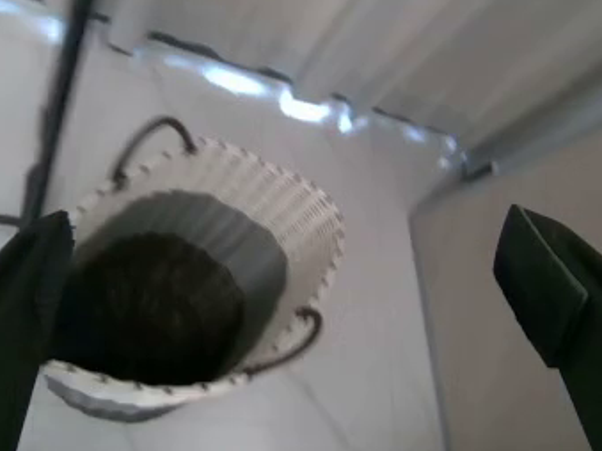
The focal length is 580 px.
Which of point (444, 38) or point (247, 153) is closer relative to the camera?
point (247, 153)

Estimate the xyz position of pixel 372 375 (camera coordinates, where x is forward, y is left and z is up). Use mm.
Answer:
(1417, -168, -366)

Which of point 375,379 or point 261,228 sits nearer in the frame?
point 261,228

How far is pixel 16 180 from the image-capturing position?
1.127m

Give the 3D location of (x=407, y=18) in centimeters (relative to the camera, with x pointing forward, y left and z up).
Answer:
(138.2, -24.3, 48.3)

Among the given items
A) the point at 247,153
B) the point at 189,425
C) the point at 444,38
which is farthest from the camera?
the point at 444,38

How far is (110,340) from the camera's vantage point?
1.097 m

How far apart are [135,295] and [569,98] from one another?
4.078 feet

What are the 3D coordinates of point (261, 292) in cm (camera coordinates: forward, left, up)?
(110.3, 7.8, -12.8)

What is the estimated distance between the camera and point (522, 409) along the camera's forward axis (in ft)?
4.328

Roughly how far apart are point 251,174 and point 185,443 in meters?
0.571

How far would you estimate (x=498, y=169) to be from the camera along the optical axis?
5.080ft

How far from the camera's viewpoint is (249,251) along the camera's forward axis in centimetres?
110.4

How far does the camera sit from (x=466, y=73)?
1.592m

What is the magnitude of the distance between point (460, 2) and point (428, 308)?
756 mm

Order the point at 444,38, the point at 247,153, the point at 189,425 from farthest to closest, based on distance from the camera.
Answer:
the point at 444,38, the point at 189,425, the point at 247,153

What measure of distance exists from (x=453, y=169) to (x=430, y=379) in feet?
2.202

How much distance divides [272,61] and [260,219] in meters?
0.625

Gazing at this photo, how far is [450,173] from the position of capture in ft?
5.976

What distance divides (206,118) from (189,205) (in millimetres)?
474

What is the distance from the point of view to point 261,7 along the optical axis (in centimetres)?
134.5

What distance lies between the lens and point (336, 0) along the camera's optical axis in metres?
1.336

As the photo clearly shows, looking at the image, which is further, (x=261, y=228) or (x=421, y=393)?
(x=421, y=393)
